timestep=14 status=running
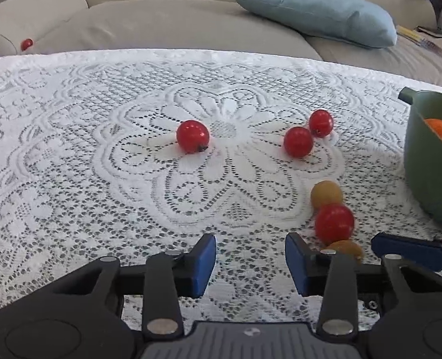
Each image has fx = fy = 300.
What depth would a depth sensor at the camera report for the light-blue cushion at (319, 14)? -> It's roughly 66.2 cm from the lens.
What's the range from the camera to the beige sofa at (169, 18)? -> Roughly 65.5 cm from the viewpoint.
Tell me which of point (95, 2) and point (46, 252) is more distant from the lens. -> Point (95, 2) is the more distant one.
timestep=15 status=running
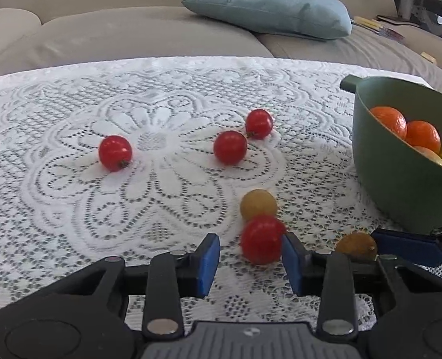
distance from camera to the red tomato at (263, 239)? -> I'd say 17.8 cm.
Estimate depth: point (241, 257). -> 19.3 cm from the camera.
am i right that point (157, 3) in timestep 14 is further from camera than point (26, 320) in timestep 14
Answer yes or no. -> Yes.
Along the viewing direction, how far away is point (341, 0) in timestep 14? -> Looks like 65.7 cm.
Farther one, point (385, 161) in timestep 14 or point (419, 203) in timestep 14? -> Point (385, 161) in timestep 14 is the more distant one.
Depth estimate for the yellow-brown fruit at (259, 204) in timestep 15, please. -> The yellow-brown fruit at (259, 204) in timestep 15 sits about 20.3 cm away.
